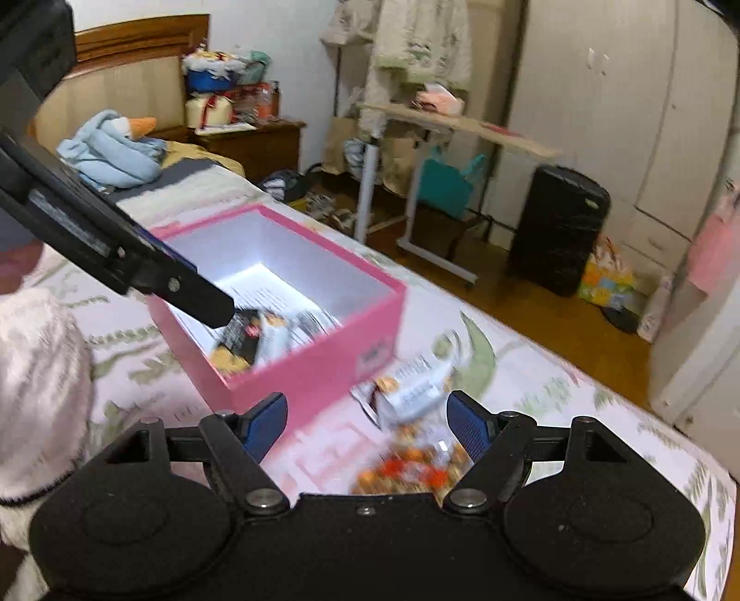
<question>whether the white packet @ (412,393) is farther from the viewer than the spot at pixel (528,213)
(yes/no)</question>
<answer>no</answer>
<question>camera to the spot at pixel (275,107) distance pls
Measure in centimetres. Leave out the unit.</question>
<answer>120</answer>
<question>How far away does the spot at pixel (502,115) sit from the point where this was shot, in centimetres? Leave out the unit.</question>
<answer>131</answer>
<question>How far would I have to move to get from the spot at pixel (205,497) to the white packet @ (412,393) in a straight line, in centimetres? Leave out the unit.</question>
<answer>30</answer>
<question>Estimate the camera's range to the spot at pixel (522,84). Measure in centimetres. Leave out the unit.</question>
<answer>115</answer>
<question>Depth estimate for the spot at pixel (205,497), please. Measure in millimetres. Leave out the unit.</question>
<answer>54</answer>
